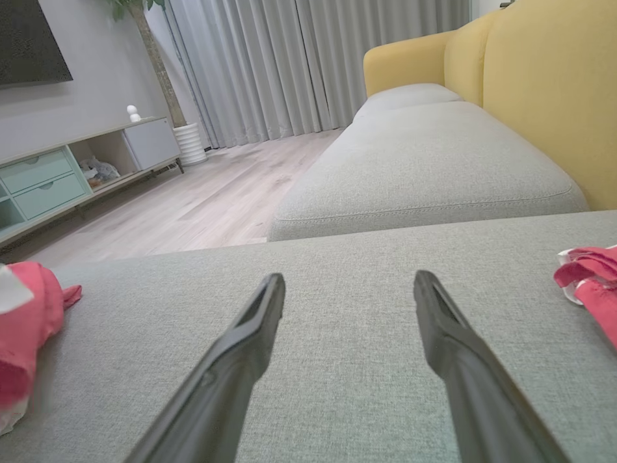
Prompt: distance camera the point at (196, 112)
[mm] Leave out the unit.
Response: 3794

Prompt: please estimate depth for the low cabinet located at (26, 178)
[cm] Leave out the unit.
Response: 186.7

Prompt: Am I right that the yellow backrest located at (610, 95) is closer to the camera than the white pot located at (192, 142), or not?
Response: yes

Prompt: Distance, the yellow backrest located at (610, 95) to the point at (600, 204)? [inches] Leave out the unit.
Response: 6.7

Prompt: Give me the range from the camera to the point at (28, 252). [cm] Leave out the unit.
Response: 194.3

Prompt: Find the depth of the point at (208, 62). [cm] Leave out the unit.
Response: 355.6

